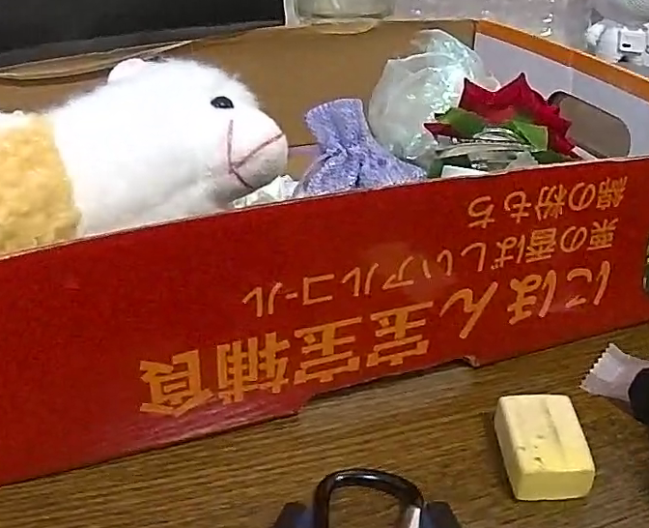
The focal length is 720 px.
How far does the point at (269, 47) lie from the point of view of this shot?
about 38.1 centimetres
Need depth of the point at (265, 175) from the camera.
about 19.7 centimetres
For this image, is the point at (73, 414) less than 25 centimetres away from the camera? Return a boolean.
true
